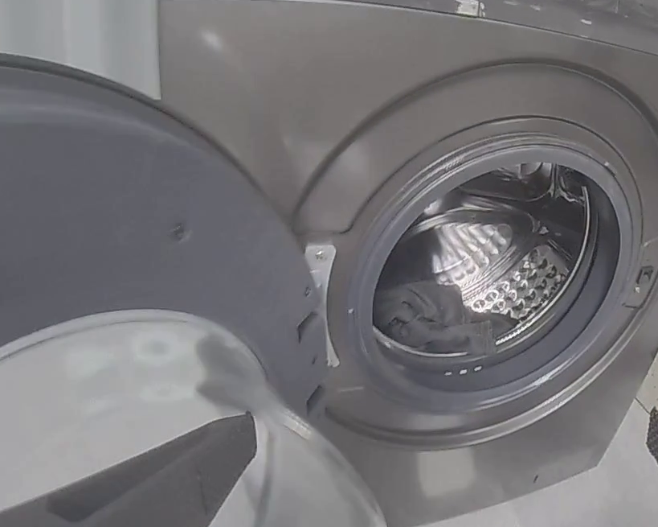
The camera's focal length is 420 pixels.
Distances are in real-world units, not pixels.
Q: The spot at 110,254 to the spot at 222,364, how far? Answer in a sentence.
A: A straight line from the spot at 110,254 to the spot at 222,364 would be 9.7 centimeters long.
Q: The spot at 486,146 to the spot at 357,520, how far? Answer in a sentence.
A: A straight line from the spot at 486,146 to the spot at 357,520 would be 28.4 centimeters long.
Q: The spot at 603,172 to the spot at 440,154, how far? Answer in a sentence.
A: A straight line from the spot at 603,172 to the spot at 440,154 would be 17.1 centimeters long.
